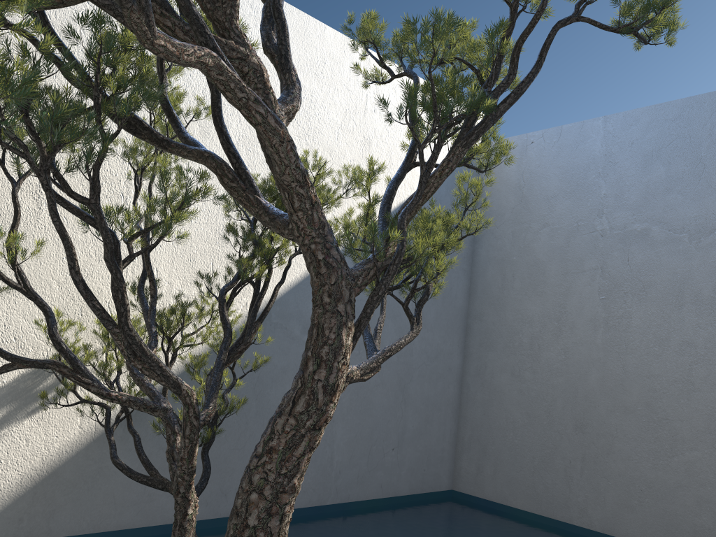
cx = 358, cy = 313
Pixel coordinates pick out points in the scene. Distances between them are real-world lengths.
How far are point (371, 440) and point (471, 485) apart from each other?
3.27ft

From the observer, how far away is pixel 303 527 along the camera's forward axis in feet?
11.7

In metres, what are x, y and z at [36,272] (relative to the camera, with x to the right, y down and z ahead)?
(-1.44, -0.18, 2.77)

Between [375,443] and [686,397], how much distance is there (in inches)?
76.6

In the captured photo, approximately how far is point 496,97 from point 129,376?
1.93 m

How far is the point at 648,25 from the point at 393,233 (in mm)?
1033

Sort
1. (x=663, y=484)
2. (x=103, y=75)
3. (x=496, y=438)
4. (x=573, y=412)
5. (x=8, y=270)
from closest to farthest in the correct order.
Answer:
(x=103, y=75)
(x=8, y=270)
(x=663, y=484)
(x=573, y=412)
(x=496, y=438)

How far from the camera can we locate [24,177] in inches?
81.6

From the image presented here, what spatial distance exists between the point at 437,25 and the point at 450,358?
332cm

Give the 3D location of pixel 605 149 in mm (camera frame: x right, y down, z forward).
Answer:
(1676, -1113, 4194)

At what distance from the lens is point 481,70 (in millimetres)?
1920

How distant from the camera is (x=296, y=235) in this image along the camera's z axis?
1.72m

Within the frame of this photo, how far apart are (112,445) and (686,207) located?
11.3 feet

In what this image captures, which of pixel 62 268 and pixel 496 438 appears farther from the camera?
pixel 496 438

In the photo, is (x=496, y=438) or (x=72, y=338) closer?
(x=72, y=338)

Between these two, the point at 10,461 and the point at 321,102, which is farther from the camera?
the point at 321,102

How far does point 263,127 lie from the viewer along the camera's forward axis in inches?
58.7

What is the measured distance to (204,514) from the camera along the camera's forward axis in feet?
11.0

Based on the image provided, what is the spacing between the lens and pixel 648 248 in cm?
390

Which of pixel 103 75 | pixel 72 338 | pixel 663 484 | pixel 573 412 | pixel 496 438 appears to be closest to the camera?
pixel 103 75

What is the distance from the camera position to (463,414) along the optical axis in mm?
4802

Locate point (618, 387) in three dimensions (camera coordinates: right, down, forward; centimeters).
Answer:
(166, 47, 394)

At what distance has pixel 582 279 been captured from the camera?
4206mm
